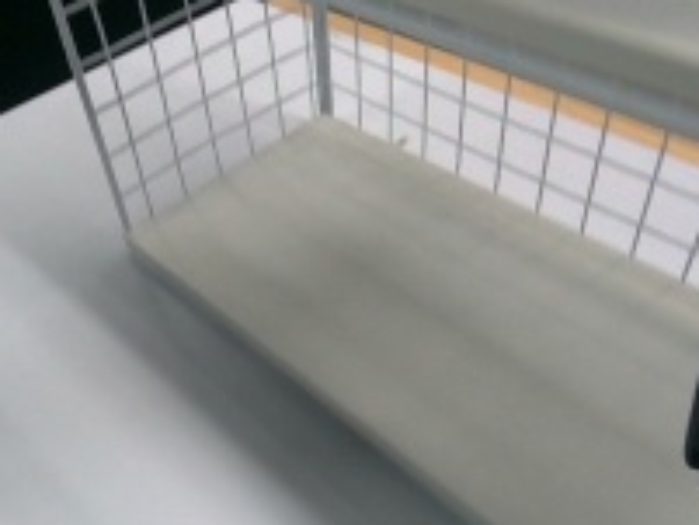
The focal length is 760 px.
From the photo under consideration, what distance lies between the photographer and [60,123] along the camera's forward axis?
516 millimetres

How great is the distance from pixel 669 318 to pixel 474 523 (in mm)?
130

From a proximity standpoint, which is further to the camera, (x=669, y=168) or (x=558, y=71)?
(x=669, y=168)

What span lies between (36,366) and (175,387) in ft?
0.244

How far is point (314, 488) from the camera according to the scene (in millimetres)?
304

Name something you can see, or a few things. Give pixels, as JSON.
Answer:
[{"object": "rack", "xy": [224, 53]}]

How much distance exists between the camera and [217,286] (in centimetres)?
36.9

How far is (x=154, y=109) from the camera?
517 mm

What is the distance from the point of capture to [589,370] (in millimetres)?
322

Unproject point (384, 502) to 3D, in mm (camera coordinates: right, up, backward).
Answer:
(13, -94, -298)

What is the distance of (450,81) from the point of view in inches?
20.53

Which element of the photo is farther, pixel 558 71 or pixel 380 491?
pixel 380 491

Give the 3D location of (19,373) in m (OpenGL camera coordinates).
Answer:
(-0.161, -0.054, -0.352)

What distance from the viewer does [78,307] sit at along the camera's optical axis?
383 millimetres

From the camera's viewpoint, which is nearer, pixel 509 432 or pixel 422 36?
pixel 422 36

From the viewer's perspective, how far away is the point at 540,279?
0.362m

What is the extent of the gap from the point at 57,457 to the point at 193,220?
0.147m

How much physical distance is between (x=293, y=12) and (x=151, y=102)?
0.159 metres
